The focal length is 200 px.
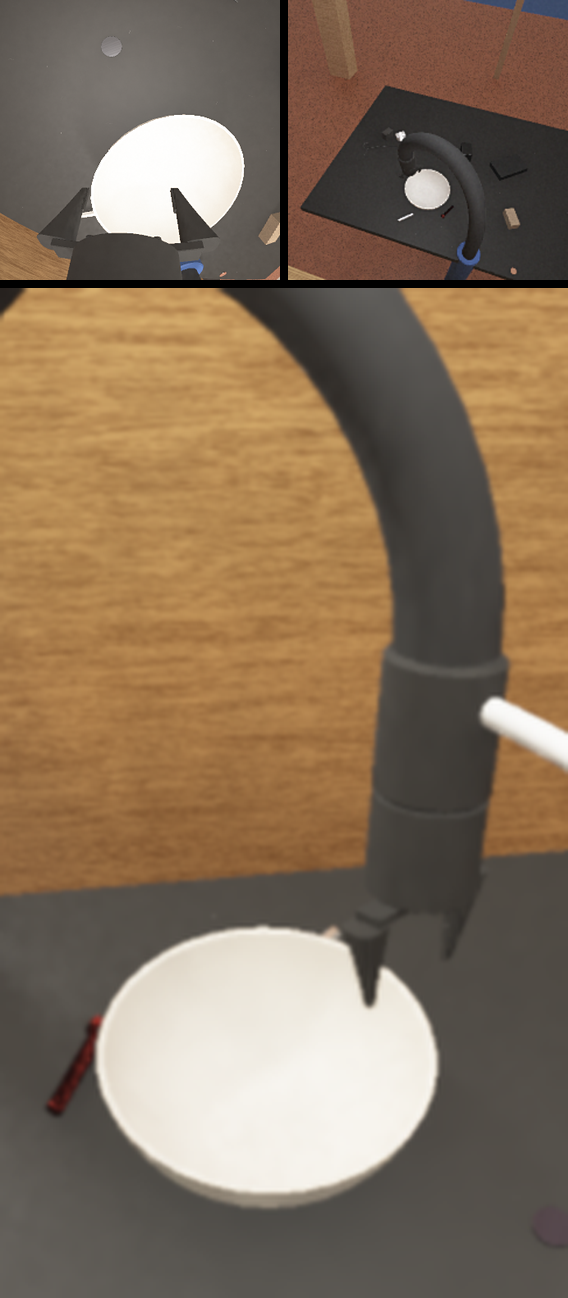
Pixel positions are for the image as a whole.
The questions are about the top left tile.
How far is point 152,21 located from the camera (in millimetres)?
216

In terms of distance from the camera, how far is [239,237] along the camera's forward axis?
0.407 metres

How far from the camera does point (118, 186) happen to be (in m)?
0.272

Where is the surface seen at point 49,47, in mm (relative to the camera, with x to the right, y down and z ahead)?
(-110, -109, 207)

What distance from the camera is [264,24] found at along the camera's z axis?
0.236 m

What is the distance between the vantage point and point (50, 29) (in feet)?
0.652

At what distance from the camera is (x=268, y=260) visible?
0.517m

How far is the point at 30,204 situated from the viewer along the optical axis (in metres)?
0.279

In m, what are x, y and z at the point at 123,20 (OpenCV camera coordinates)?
(-0.020, -0.141, 0.211)

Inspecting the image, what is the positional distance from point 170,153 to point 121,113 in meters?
0.088

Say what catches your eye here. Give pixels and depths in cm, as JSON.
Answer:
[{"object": "coin", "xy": [111, 46], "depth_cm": 21.8}, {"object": "bowl", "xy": [162, 167], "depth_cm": 28.7}]

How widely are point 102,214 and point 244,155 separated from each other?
24.5 centimetres

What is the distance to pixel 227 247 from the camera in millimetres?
413
